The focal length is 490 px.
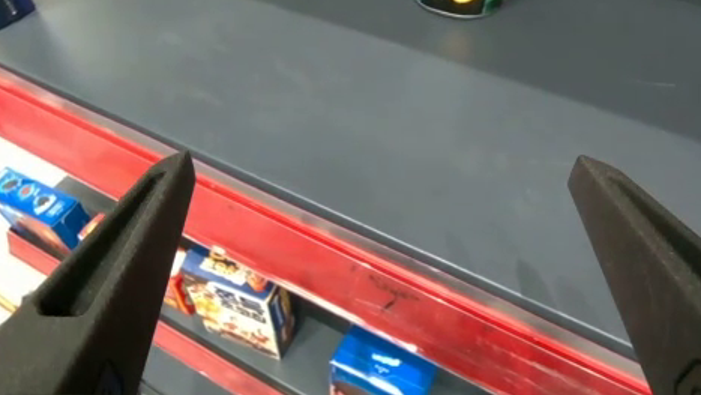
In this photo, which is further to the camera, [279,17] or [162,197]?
[279,17]

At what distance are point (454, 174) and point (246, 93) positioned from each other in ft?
0.448

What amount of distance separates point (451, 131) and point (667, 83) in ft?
0.515

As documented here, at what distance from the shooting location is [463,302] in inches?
9.27

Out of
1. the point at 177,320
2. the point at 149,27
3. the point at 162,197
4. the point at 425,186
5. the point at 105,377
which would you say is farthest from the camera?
the point at 177,320

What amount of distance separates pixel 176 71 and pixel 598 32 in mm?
295

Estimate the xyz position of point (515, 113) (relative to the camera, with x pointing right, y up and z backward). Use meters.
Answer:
(0.101, 0.052, -0.298)

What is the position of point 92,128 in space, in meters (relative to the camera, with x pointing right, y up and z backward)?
(-0.156, 0.042, -0.290)

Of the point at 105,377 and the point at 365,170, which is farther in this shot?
the point at 365,170

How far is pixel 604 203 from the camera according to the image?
11.0 centimetres

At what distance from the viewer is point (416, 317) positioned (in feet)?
0.839

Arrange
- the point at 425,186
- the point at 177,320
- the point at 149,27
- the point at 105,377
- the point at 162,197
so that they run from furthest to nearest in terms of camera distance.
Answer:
the point at 177,320
the point at 149,27
the point at 425,186
the point at 162,197
the point at 105,377

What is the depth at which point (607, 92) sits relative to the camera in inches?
12.24

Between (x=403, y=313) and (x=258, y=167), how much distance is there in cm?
11.0

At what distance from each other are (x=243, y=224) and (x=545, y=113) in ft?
0.637

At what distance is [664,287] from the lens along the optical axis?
88 mm

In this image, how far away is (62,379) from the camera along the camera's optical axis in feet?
0.217

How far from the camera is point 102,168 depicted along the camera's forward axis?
31.1 cm

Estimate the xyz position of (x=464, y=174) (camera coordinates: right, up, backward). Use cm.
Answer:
(6.3, 1.2, -27.0)

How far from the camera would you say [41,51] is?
1.053 feet

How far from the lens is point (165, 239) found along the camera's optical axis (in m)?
0.104

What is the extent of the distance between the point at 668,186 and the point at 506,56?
0.129m

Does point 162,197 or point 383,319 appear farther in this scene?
point 383,319
